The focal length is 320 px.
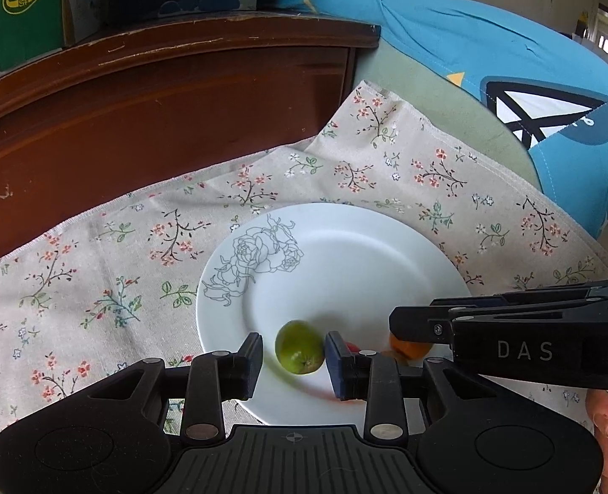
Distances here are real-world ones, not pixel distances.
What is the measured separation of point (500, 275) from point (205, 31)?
0.34 meters

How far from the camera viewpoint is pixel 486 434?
5.2 centimetres

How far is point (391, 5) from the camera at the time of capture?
10.17 inches

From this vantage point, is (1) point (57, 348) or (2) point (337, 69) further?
(2) point (337, 69)

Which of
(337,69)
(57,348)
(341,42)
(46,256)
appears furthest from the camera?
(337,69)

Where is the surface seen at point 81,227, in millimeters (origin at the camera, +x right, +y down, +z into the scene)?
(-201, -21, 233)

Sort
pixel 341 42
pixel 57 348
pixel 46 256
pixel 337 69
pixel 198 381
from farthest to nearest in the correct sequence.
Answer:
pixel 337 69, pixel 341 42, pixel 46 256, pixel 57 348, pixel 198 381

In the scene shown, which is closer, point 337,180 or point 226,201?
point 226,201

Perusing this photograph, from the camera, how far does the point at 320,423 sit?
0.15m

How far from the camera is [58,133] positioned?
0.18 metres

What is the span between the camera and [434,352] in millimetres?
192

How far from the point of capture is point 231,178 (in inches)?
12.37

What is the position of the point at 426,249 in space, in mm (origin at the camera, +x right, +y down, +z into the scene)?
(106, 2, 257)

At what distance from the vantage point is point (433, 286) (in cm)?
23.5

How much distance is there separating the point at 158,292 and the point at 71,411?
0.541ft

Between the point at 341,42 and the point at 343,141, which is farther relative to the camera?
the point at 343,141

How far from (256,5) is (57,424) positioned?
1.654 ft

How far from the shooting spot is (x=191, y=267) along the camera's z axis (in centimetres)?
23.1

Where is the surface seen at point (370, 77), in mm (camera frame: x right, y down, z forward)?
(79, -200, 329)

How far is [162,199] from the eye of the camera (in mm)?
267

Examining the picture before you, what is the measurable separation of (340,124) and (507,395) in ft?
1.04

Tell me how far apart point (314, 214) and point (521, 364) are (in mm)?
215

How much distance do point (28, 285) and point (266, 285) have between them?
0.690 ft
